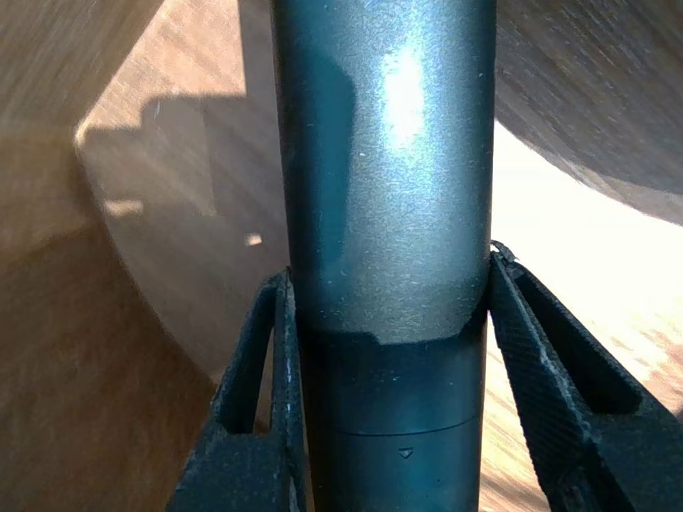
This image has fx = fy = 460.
Taking depth into account, the point at (599,323) and the point at (414,183) are one hundred thirty-four millimetres apart.
From where the picture was taken, the point at (631,92) is about one hundred sixty-one millimetres away.
The distance between the lens and the point at (617,204) is one hundred seventy millimetres.
The point at (599,323) lies at roughly one hundred eighty-one millimetres from the camera.
Between the point at (541,264) and the point at (18,488), the one that lies farther from the camera is the point at (541,264).
The image puts the point at (3,224) at a depth of one hundred eleven millimetres.
A string stretched from the point at (3,224) to the point at (18,488) would measure sixty-three millimetres.
